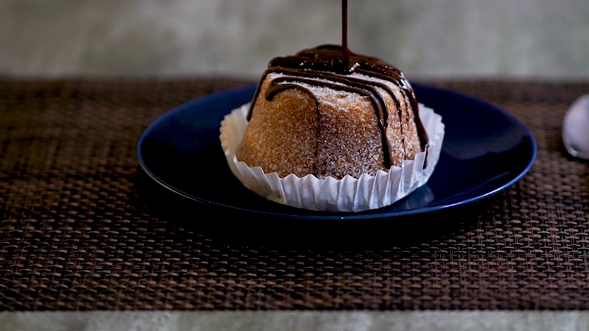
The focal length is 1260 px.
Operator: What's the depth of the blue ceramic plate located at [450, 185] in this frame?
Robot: ~50.6 cm
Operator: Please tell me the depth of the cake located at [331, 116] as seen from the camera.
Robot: ~48.5 cm
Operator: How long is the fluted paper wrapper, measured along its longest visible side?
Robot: ~7.8 cm
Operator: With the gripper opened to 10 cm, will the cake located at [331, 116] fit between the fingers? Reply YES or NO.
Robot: YES
